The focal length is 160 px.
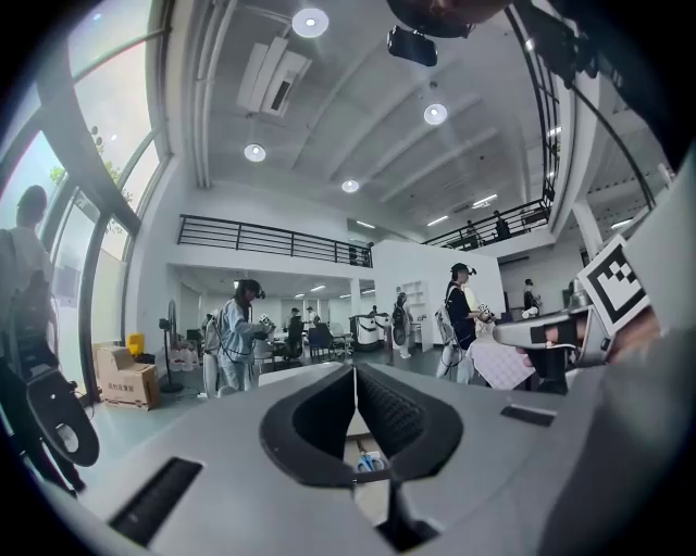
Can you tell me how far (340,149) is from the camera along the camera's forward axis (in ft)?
12.280

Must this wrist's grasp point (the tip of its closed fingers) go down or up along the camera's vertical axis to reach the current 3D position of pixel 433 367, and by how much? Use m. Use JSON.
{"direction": "down", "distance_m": 1.497}

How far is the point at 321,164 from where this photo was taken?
4.236 m

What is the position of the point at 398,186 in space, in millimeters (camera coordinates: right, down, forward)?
(1671, -3185, 4950)

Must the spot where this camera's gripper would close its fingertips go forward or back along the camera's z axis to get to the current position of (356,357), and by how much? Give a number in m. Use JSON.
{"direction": "forward", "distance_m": 3.688}

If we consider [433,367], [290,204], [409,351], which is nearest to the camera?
[433,367]

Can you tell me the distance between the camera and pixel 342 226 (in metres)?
5.495

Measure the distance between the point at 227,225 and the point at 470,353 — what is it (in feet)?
16.875

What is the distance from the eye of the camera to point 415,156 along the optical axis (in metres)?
3.777

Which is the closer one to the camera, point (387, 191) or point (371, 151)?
point (371, 151)

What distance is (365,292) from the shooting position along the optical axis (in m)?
6.065

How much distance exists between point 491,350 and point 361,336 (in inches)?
141.34

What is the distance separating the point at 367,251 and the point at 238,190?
4572 mm

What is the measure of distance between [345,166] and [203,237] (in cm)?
431.3

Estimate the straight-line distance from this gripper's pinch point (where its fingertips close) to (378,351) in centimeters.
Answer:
455.9

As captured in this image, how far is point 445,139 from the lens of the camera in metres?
3.053

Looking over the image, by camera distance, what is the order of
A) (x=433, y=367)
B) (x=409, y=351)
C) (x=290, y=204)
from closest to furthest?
(x=433, y=367), (x=409, y=351), (x=290, y=204)

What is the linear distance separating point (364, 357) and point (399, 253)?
3.148 m

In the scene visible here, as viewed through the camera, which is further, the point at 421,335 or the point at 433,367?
the point at 421,335

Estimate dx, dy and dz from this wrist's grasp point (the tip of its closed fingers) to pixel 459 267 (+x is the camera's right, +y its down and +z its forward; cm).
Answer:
(116.0, -18.5, 142.5)

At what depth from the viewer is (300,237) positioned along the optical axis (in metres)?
4.566

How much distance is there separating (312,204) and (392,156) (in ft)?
9.334

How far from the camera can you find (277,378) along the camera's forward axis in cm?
95.6

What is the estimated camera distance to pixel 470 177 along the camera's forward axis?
13.278 ft

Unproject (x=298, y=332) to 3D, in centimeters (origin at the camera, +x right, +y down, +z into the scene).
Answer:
(-102.5, 107.5, 314.1)

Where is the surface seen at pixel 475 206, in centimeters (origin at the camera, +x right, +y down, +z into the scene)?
(476.1, -276.4, 493.0)
